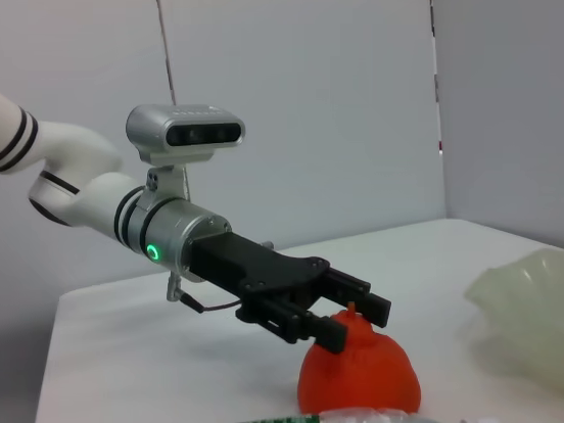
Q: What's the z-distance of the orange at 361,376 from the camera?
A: The orange at 361,376 sits about 15 in away.
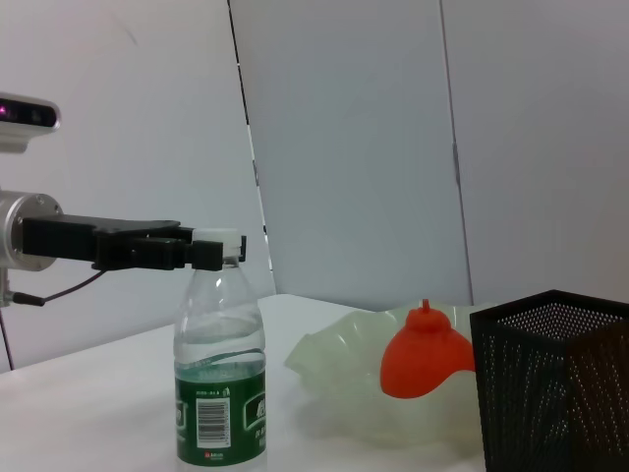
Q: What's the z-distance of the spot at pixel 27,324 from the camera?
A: The spot at pixel 27,324 sits about 32 in away.
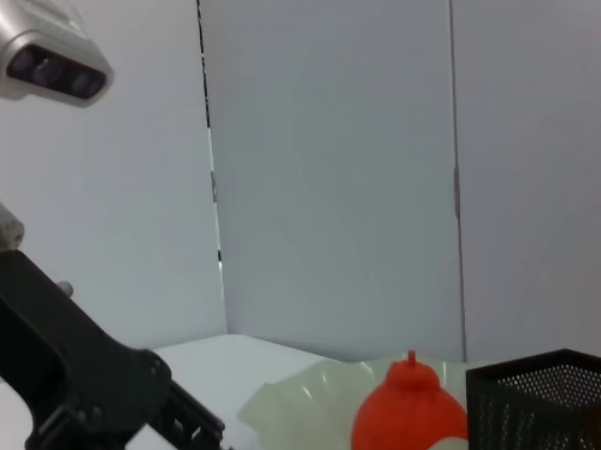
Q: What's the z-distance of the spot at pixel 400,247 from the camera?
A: The spot at pixel 400,247 sits about 30 in away.
